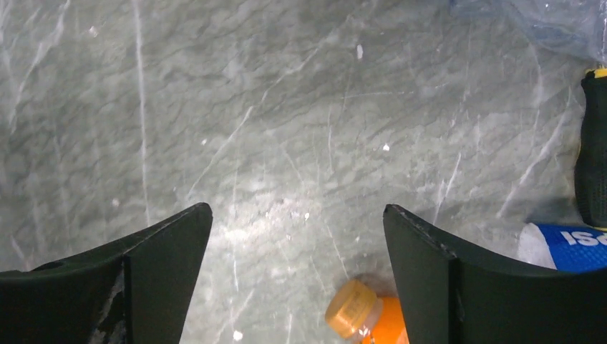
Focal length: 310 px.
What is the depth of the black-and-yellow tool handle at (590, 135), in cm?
19.6
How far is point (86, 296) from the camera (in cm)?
6.8
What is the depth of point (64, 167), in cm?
25.2
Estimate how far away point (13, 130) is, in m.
0.247
